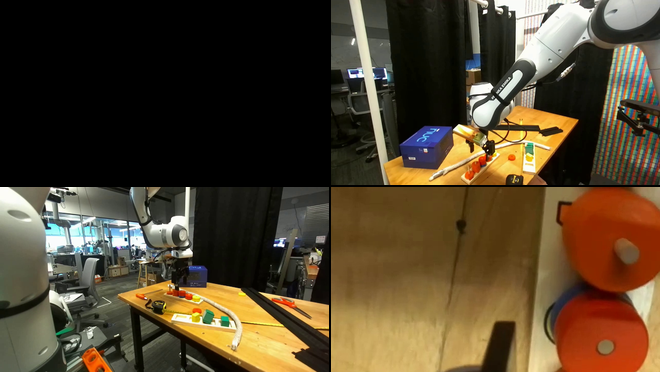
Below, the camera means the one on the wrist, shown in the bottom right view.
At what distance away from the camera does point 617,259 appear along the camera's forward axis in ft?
0.53

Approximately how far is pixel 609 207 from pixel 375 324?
12.0 centimetres

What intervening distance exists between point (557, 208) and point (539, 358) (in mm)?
73

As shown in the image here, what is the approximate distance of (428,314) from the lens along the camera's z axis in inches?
8.50

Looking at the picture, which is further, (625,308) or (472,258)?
(472,258)

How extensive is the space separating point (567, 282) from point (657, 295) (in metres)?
0.04

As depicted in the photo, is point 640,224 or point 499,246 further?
point 499,246

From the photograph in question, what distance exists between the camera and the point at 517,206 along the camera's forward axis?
7.75 inches

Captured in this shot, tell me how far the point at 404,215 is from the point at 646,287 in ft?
0.36

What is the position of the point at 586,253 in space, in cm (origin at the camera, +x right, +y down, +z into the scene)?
(3.3, -0.9, 16.2)

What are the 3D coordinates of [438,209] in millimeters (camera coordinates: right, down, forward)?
(-24, -30, 198)

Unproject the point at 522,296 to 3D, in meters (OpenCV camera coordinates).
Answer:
(0.012, 0.008, 0.212)

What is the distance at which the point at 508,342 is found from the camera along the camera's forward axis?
141 millimetres

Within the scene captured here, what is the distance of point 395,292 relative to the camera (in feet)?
0.70

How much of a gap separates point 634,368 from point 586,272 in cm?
4.5

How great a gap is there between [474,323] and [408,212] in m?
0.06

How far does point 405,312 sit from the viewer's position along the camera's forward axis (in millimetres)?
215

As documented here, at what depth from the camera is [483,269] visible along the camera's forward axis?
20.7 cm

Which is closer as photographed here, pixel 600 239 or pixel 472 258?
pixel 600 239

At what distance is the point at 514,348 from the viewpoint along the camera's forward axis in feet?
0.50

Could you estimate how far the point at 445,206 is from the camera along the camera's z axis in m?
0.20
